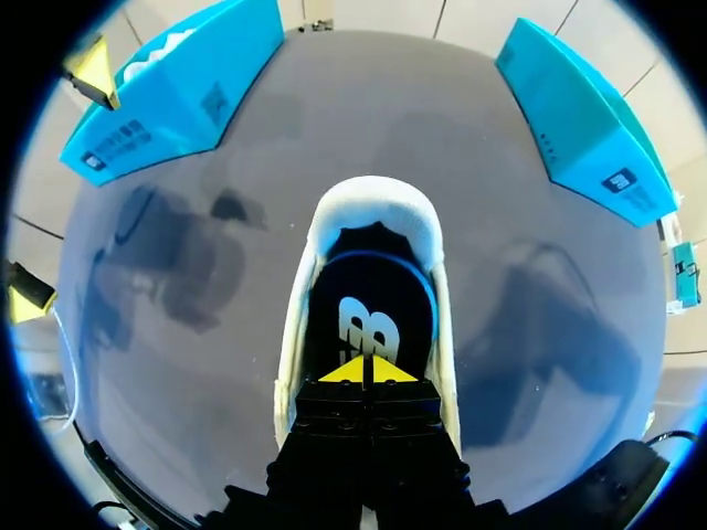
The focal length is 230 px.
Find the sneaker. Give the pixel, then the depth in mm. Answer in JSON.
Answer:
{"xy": [370, 215], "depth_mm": 71}

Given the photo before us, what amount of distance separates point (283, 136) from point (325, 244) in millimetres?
191

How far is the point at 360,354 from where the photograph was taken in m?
0.103

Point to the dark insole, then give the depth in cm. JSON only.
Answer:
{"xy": [372, 304], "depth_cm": 9.0}

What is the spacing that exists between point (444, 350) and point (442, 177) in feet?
0.567

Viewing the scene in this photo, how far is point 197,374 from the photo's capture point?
0.158 metres

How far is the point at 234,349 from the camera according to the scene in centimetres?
16.5

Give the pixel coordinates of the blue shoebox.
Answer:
[166,94]

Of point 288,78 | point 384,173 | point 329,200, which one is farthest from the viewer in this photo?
point 288,78

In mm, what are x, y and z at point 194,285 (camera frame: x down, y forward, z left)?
(13, 172, 162)

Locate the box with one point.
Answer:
(586, 109)

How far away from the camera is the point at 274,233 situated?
184mm

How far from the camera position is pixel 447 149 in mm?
209

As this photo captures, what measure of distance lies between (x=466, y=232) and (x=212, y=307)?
0.236 m

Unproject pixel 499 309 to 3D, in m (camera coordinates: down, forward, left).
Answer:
(0.034, 0.184, -0.117)

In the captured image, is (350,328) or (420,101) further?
(420,101)

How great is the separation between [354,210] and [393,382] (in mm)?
65

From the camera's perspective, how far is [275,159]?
7.73 inches

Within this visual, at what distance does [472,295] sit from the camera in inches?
7.28

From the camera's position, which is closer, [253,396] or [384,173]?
[253,396]

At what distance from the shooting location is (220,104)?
0.560 feet
